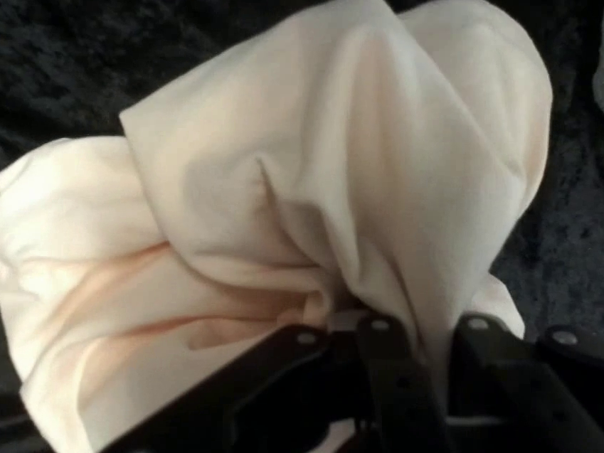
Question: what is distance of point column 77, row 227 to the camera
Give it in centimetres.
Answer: 17.1

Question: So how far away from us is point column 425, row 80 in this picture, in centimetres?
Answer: 13.4

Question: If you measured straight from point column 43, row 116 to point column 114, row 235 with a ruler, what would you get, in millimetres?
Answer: 96

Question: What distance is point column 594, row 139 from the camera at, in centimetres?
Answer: 29.4

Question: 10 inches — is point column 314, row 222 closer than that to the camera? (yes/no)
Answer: Yes.

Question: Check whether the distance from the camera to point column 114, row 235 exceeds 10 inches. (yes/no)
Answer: No.

